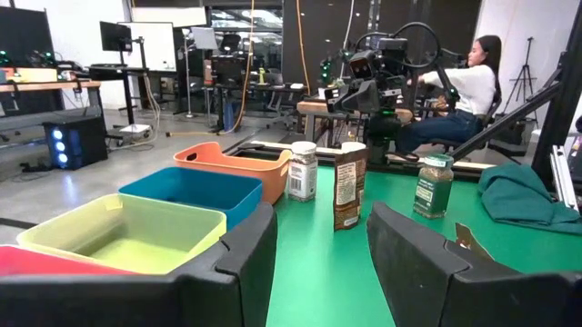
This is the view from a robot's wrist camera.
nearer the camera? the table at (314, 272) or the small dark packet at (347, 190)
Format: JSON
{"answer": "table"}
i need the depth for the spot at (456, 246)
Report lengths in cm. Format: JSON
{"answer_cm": 7.0}
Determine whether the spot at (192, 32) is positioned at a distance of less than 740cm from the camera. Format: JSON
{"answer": true}
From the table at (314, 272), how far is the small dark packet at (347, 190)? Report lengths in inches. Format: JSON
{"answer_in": 6.3}
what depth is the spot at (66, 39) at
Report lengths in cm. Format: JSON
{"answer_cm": 359.9}
